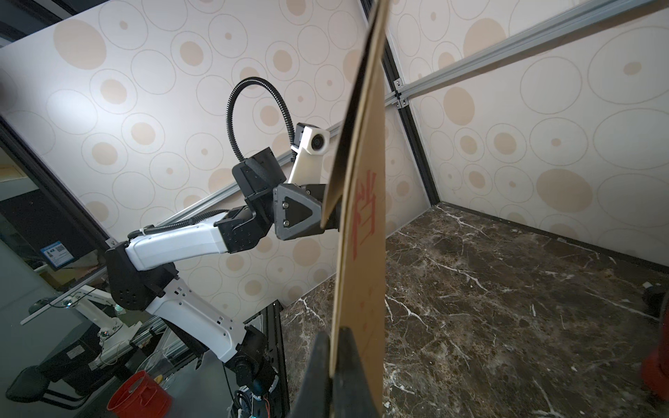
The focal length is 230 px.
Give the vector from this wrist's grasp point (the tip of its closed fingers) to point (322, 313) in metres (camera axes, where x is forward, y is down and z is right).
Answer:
(0.611, 0.248, -0.033)

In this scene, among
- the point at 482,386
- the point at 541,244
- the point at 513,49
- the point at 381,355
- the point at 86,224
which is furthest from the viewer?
the point at 86,224

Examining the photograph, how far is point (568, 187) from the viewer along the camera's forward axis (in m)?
0.516

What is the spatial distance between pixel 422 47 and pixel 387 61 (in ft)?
0.487

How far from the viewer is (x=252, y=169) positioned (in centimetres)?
35.9

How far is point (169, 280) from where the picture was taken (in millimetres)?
456

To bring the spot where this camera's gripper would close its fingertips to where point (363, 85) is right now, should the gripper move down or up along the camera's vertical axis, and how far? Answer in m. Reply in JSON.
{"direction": "up", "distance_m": 0.082}

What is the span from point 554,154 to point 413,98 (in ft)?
1.437

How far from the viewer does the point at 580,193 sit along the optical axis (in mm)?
499

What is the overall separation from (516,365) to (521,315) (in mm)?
96

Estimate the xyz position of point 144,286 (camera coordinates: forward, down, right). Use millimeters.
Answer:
(414, 130, -336)

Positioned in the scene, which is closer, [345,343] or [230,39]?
[345,343]

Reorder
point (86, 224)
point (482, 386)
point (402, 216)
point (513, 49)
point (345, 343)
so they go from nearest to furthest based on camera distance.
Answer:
point (345, 343) → point (482, 386) → point (513, 49) → point (86, 224) → point (402, 216)

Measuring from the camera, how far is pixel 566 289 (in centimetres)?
44.8

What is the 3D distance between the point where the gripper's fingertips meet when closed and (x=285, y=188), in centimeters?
21.2

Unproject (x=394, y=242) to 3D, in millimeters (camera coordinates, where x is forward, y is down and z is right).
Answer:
(836, 115, 218)

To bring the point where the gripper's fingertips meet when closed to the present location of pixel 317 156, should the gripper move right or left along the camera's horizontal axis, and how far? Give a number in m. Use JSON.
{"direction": "left", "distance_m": 0.023}

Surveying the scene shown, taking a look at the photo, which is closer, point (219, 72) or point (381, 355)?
point (381, 355)

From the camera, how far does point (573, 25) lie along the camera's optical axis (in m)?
0.362

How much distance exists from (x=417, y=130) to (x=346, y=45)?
0.371 meters

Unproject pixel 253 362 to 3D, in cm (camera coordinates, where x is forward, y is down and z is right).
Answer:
(51.3, 31.8, -17.5)

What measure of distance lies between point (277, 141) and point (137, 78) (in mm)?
391

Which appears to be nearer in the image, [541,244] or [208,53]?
[541,244]

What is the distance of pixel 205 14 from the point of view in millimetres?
643

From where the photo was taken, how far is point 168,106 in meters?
0.662

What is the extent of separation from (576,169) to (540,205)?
125mm

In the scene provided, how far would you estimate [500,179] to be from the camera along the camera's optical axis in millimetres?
658
